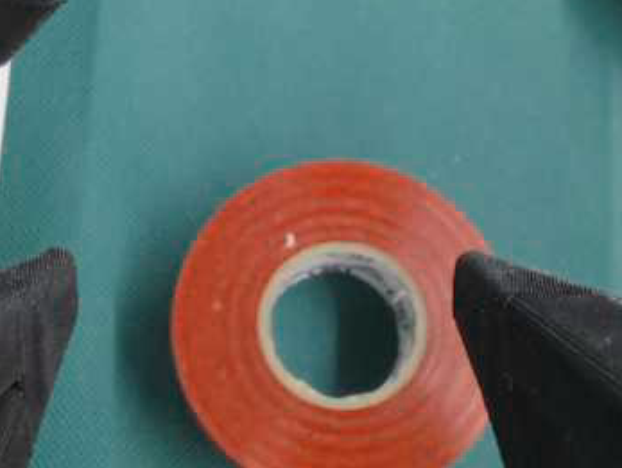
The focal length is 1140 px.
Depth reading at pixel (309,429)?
Approximately 9.5 inches.
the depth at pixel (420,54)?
I'd estimate 11.3 inches.
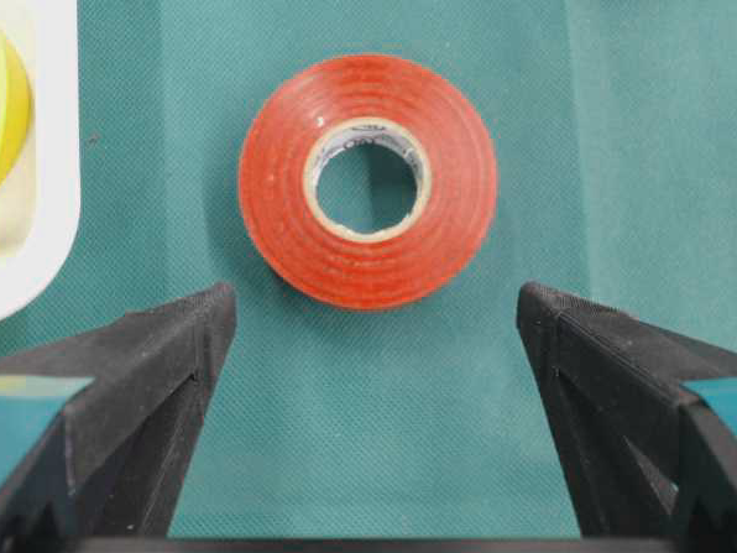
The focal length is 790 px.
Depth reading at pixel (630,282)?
Approximately 9.5 inches.
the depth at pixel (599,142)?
I'd estimate 9.7 inches.
